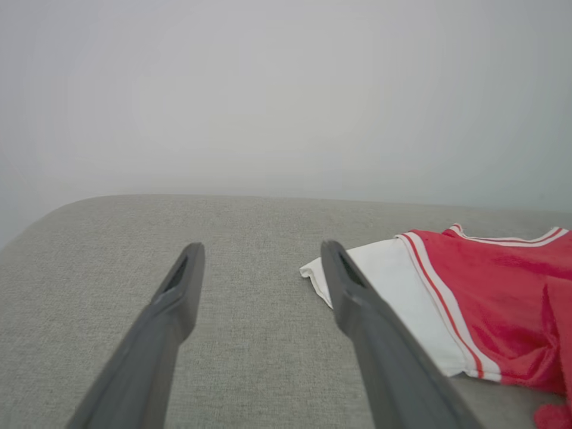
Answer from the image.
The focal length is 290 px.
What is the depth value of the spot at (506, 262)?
303 mm

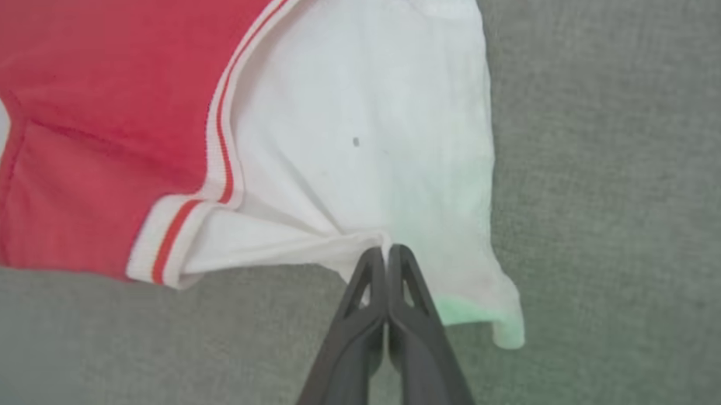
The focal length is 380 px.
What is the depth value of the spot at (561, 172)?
152 mm

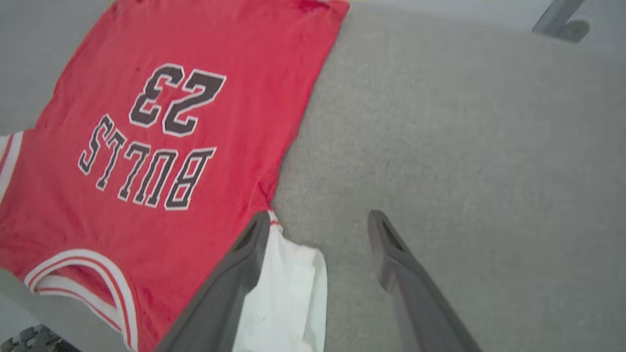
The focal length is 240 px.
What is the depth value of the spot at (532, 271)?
188 mm

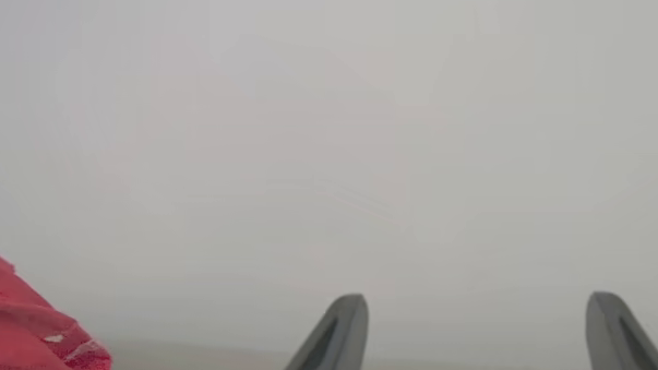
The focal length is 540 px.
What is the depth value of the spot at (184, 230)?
627 mm

